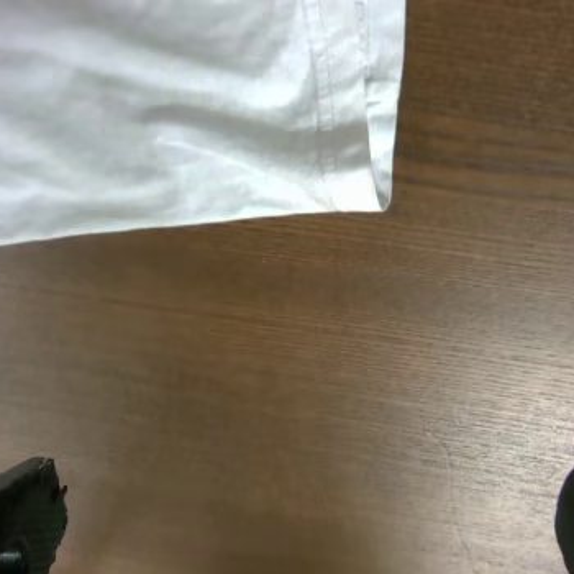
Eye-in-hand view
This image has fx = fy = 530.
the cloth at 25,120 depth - 23.2cm.
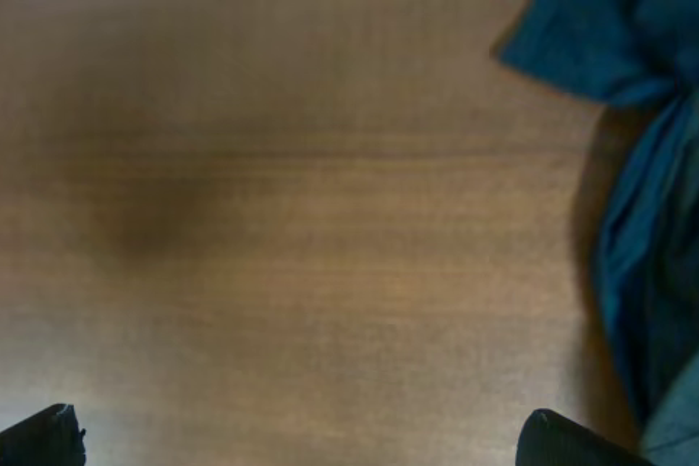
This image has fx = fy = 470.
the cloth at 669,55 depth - 28.4cm.
